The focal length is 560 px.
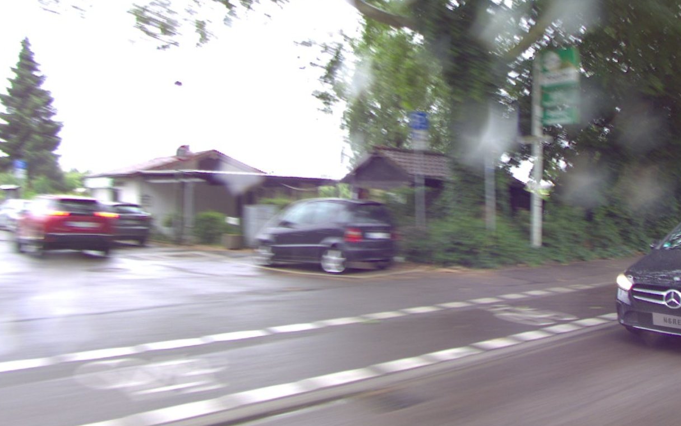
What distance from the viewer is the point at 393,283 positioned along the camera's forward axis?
922 centimetres

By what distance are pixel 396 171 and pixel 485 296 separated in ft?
28.6

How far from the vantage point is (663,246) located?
6.72m

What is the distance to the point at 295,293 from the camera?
26.6ft

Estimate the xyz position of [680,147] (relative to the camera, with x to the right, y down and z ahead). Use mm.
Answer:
(10802, -1991, 16784)

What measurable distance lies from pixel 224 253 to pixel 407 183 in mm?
5531

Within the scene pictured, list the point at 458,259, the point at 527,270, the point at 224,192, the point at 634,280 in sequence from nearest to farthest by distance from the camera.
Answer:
the point at 634,280
the point at 527,270
the point at 458,259
the point at 224,192

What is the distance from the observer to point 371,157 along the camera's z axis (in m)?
18.1

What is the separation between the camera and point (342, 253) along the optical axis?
11628mm

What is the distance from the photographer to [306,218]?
12472 mm

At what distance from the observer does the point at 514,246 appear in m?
12.2

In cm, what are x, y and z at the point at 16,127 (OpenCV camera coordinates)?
(-1858, -474, 3402)

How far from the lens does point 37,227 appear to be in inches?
548

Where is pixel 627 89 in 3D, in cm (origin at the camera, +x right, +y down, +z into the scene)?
(990, -408, 1833)

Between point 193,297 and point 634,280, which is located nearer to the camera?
point 634,280

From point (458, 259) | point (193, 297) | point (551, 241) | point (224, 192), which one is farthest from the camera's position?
point (224, 192)

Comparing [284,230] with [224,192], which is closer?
[284,230]

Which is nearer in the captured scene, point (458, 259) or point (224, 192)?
point (458, 259)

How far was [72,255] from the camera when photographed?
13754mm

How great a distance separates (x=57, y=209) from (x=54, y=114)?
77.9 ft

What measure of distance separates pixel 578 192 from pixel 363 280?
9.51 metres

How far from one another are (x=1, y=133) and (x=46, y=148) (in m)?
2.52

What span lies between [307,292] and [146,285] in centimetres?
242
